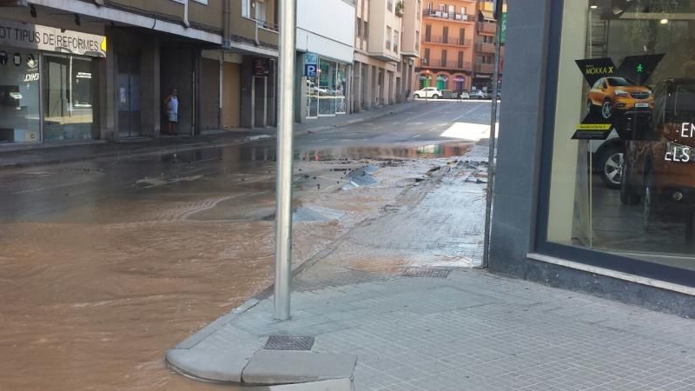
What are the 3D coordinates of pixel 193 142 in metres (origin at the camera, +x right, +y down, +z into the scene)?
(-5.51, -1.88, 24.94)

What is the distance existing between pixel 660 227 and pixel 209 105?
1103 inches

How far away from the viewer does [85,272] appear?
716 centimetres

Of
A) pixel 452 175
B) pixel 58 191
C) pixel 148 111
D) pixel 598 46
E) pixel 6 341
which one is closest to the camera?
pixel 6 341

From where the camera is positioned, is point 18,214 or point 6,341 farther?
point 18,214

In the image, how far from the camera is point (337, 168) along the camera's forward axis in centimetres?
1755

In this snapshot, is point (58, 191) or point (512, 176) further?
point (58, 191)

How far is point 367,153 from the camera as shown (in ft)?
73.8

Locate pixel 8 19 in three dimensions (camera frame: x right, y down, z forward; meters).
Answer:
(-9.27, -4.80, 19.05)

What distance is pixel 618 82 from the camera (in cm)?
647

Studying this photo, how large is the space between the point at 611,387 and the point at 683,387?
43cm

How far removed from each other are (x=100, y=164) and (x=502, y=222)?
44.2ft

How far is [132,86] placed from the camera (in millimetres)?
26601

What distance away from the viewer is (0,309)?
5.91 m

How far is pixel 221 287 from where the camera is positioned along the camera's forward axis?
6874 millimetres

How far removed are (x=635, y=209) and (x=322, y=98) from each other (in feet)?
136

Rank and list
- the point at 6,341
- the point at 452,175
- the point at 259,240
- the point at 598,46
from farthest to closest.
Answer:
the point at 452,175
the point at 259,240
the point at 598,46
the point at 6,341

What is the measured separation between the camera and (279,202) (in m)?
5.28

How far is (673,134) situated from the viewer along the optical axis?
6.17m

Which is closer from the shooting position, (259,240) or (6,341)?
(6,341)

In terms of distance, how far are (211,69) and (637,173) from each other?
2779 cm

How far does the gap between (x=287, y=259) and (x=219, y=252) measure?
122 inches

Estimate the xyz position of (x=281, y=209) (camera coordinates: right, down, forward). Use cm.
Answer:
(-50, 11, 529)
